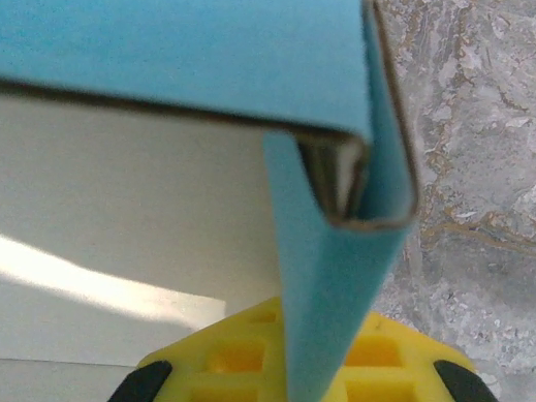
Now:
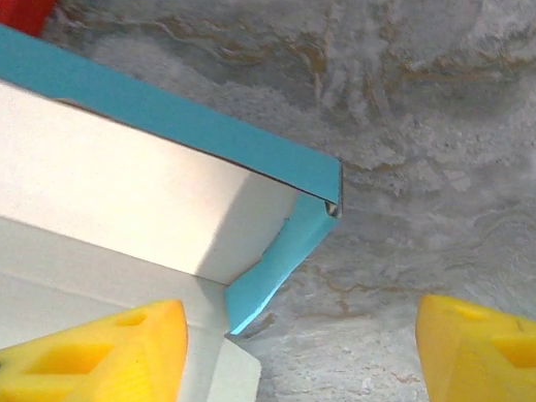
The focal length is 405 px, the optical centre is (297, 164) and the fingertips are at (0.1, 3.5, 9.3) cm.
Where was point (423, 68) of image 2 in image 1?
[471, 223]
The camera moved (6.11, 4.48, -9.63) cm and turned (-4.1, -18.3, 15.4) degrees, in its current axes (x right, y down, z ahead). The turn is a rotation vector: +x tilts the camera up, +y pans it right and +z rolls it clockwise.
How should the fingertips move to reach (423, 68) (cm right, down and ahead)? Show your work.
Match in image 1: (471, 223)
Lens distortion: small
Corrected for the turn = (471, 223) rotated by (4.1, 18.3, -15.4) degrees = (662, 125)
Shift in x = 662 - 423 = 239 px
Pixels from centre = 662 - 297 = 365 px
Depth = (focal length * move right - pixels from centre * move ahead) / shift = (405 * 6.11 - 365 * (-9.63)) / 239 = (2474.55 - (-3514.95)) / 239 = 5989.5 / 239 = 25.1 cm
Right of the camera = (x - centre x) * depth / focal length = (423 - 297) * 25.1 / 405 = 7.8 cm
Down from the camera = (y - centre y) * depth / focal length = (68 - 164) * 25.1 / 405 = -5.9 cm
From the fingertips = (right, down, depth) - fingertips = (7.8, -5.9, 25.1) - (0.1, 3.5, 9.3) = (7.7, -9.4, 15.8) cm
Between the fingers? no
